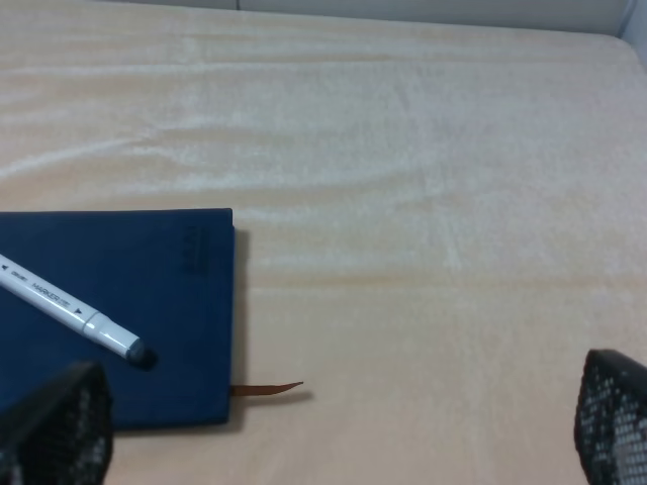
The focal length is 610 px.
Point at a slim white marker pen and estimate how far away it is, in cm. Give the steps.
Location: (77, 315)
Opposite edges: (63, 323), (76, 299)
Span in the image = √((76 - 63)² + (323 - 299)²) = 27 px
Physical span ≈ 1.6 cm
Depth = focal length · physical span / span in the image = 610 · 1.6 / 27 = 36.1 cm
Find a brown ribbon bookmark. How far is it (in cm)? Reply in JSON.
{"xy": [237, 391], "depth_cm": 36.8}
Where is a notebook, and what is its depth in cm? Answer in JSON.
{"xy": [154, 270], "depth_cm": 40.8}
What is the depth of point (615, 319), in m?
0.42
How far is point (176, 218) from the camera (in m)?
0.43
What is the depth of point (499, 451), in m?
0.36
